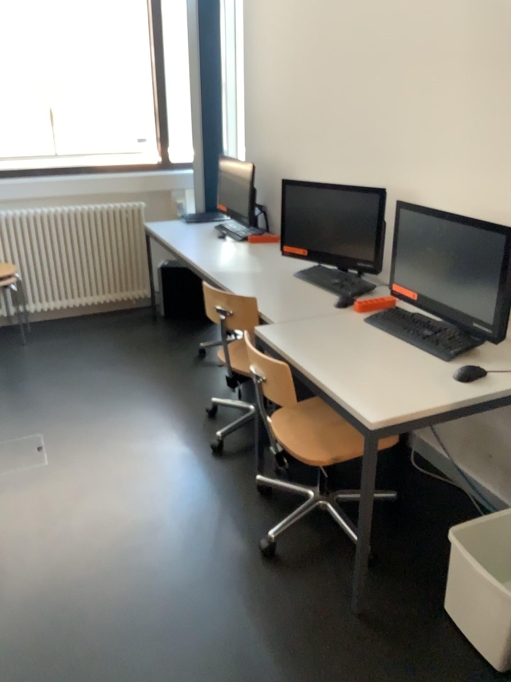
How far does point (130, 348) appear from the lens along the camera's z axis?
12.6ft

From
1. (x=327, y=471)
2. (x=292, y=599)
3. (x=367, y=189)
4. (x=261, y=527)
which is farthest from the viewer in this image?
(x=367, y=189)

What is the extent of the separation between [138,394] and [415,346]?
1.74 m

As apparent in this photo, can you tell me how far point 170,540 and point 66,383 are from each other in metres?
1.53

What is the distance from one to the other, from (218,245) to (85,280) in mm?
1349

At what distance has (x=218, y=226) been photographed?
407 centimetres

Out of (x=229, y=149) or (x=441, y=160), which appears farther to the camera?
(x=229, y=149)

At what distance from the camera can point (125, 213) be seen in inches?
171

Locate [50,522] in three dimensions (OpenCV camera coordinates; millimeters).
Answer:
(-814, 753, 2281)

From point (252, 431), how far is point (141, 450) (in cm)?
54

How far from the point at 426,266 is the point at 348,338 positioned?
1.29ft

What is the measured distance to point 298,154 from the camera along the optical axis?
3.37 meters

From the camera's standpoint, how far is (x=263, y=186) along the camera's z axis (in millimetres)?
3828

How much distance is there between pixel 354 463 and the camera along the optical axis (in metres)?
2.47

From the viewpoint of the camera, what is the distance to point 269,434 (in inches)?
91.5

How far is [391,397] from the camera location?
1.73 metres

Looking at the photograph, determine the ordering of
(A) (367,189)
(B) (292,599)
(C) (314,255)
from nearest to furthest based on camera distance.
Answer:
(B) (292,599), (A) (367,189), (C) (314,255)

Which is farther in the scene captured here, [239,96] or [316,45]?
[239,96]

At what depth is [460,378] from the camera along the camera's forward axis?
184 cm

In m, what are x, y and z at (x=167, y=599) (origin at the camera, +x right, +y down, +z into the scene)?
(-0.29, 0.89, 1.92)

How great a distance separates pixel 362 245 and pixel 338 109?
75 cm

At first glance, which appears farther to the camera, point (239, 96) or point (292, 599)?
point (239, 96)

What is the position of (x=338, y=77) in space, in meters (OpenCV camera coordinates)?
(0.42, -1.28, 2.85)
